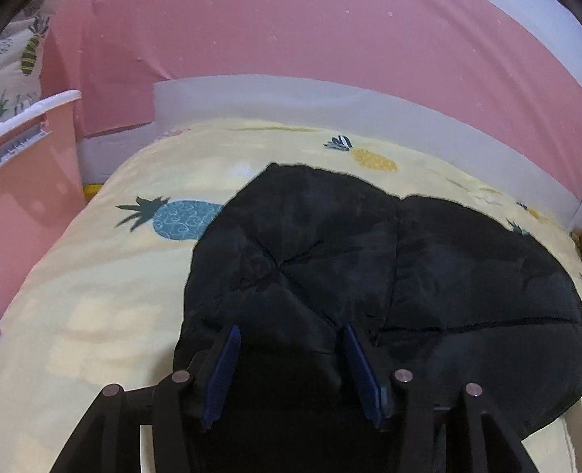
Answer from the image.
Input: Estimate the true distance between the spot at pixel 357,230 and the spot at pixel 370,180.
Output: approx. 12.7 inches
Input: Compute the depth of the spot at pixel 188,353 in camera coordinates.
Output: approx. 4.0 inches
Input: The spot at pixel 140,95 to the spot at pixel 348,326, how far?
Output: approx. 32.1 inches
Input: The spot at pixel 348,326 vs the spot at pixel 140,95: is the first one nearer the camera?
Output: yes
Input: Would you say the spot at pixel 357,230 or the spot at pixel 135,175 is farther from the camera?
Output: the spot at pixel 135,175
Input: I need the depth offset of the spot at pixel 370,180 relative to the spot at pixel 157,178, please.
Output: approx. 3.9 inches
